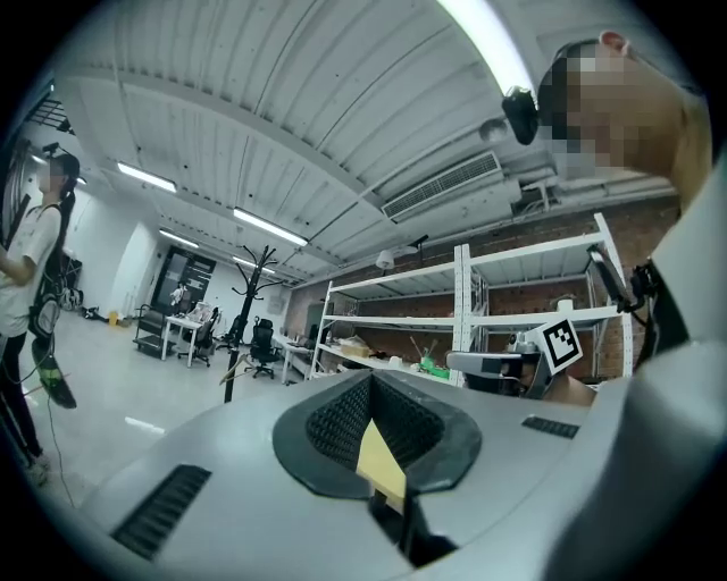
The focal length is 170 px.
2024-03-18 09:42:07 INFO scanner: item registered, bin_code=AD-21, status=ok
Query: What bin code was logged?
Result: The logged bin code is AD-21.
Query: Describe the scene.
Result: This is a wide fisheye view of a bright indoor workspace with a corrugated white ceiling and strip lights. Dark gripper jaws hold a pale yellow piece in the foreground, with white metal shelves and a brick wall behind. A person stands on the left, another is close by on the right, and desks and office chairs are further back.
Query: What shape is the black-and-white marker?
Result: The marker is square.
Query: What's the depth to the spot at pixel column 250, row 329?
Result: 5.30 metres.
Query: Estimate depth: the spot at pixel column 282, row 379.
Result: 2.98 metres.
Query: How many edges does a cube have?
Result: A cube has 12 edges.
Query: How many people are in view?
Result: There are two people in view.
Query: Of the rack near column 241, row 329 and the spot at pixel column 365, row 306, which is a longer way from the camera?
Result: The spot at pixel column 365, row 306.
